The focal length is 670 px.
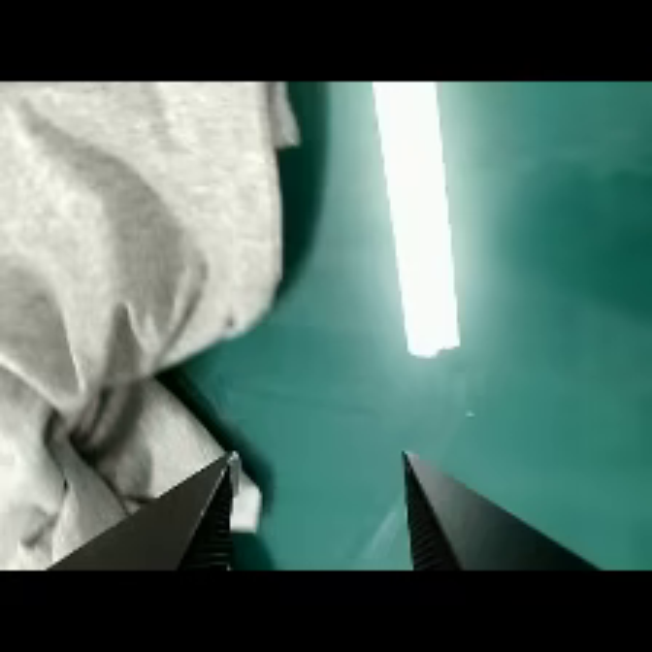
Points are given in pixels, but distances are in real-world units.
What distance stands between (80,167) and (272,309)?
0.086 meters

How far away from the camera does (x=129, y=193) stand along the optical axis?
0.766 feet

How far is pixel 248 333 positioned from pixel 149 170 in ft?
0.248

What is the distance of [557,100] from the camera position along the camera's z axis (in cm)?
18.2

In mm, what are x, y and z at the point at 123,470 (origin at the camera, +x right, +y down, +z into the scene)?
(-76, 51, 317)

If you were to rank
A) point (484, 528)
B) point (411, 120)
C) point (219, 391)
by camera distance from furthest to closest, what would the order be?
point (219, 391)
point (411, 120)
point (484, 528)

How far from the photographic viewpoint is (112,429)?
306 millimetres

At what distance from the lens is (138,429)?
30.6cm

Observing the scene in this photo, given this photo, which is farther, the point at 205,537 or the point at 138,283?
the point at 138,283

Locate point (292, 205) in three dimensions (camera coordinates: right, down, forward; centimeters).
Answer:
(0.3, -5.5, 23.4)

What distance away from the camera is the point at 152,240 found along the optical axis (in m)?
0.241

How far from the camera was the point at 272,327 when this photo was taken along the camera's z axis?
0.264m

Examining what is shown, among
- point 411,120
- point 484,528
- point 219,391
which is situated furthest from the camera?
point 219,391

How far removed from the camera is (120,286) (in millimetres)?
245

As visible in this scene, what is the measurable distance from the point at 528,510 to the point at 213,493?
0.144 meters

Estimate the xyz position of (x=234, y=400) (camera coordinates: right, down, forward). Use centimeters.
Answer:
(-2.1, 1.7, 29.2)

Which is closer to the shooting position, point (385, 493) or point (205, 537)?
point (205, 537)

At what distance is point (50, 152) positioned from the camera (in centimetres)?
23.2

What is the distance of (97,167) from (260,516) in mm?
173

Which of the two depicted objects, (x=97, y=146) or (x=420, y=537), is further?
(x=97, y=146)

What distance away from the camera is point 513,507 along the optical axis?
24.3 cm

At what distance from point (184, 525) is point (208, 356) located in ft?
0.541
